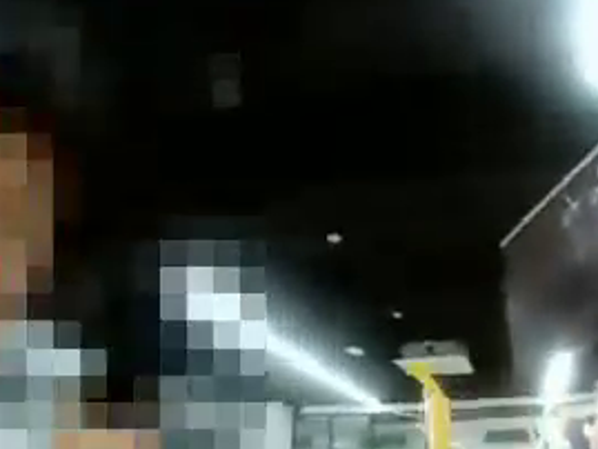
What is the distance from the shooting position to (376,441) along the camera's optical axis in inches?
177.10

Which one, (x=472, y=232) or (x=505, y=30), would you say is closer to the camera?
(x=505, y=30)

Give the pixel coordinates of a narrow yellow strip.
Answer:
[439,447]

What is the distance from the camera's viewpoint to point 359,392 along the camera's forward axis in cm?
488.0

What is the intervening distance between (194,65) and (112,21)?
0.51 m

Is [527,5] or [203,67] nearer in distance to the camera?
[527,5]

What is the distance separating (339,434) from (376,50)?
13.032 ft

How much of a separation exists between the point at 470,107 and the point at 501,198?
2.321ft

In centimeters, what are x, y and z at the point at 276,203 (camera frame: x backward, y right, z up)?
(-295.4, -14.4, 13.4)

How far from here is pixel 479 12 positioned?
5.801 ft

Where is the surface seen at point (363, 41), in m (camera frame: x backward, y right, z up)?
(-2.016, 0.234, 0.843)

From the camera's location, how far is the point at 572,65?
1820mm

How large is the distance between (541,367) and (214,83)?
2035 millimetres

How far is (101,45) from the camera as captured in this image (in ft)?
6.92

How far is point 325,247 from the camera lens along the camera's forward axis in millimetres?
3238

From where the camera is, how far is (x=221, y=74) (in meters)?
2.26

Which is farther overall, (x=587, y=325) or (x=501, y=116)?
(x=501, y=116)

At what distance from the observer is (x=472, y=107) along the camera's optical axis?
85.21 inches
